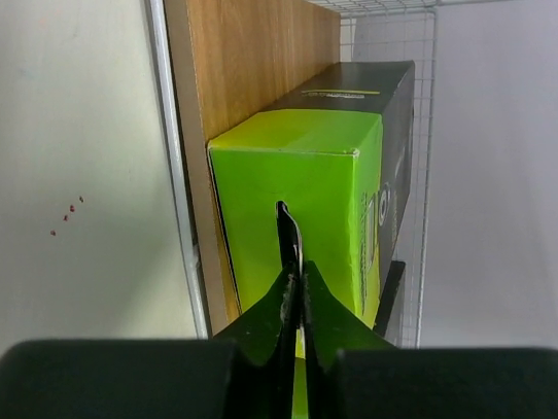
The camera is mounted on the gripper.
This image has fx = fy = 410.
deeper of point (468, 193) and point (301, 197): point (468, 193)
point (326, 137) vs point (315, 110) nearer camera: point (326, 137)
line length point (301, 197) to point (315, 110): 2.2 inches
